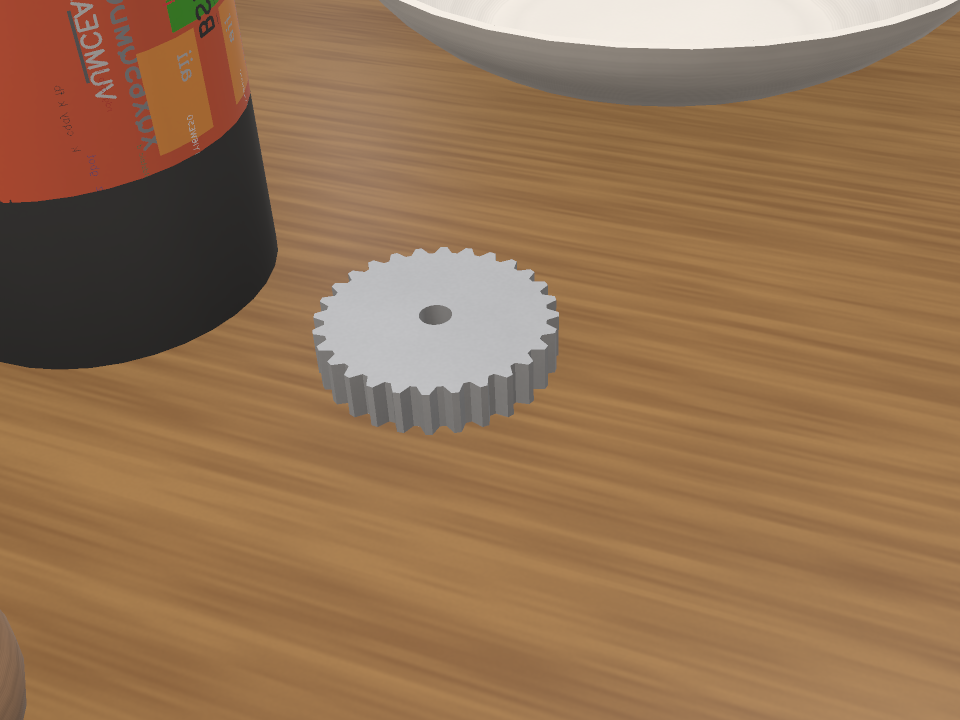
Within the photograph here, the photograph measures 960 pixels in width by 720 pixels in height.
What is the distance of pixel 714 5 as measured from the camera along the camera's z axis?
1.191 ft

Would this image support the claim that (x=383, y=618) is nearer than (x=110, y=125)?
Yes

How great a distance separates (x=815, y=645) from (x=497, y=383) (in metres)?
0.07

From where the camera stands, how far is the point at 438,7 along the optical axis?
0.35 m

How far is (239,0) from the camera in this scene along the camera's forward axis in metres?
0.39

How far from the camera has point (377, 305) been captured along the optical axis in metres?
0.23

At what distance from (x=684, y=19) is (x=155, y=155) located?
19.8 cm

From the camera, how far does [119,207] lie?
0.22m

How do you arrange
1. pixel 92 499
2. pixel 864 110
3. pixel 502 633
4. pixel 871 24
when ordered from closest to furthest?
1. pixel 502 633
2. pixel 92 499
3. pixel 871 24
4. pixel 864 110

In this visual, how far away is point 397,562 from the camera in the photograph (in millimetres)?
193

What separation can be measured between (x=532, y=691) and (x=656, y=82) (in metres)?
0.16

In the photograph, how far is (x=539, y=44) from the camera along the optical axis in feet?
0.88

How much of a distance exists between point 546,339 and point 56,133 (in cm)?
9.8

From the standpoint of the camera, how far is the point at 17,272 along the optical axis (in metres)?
0.22

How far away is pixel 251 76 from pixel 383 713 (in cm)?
22.9

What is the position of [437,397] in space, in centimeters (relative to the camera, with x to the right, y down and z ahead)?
(-0.8, 0.7, 21.5)

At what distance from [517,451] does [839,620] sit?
0.210 feet

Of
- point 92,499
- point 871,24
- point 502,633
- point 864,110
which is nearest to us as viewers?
point 502,633

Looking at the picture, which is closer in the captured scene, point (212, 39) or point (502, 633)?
point (502, 633)

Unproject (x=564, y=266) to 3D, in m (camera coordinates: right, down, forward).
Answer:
(0.019, -0.021, 0.260)

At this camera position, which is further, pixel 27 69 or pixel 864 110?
pixel 864 110

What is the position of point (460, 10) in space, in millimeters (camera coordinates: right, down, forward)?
(-6, -108, 355)

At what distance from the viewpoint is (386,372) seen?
0.22 metres
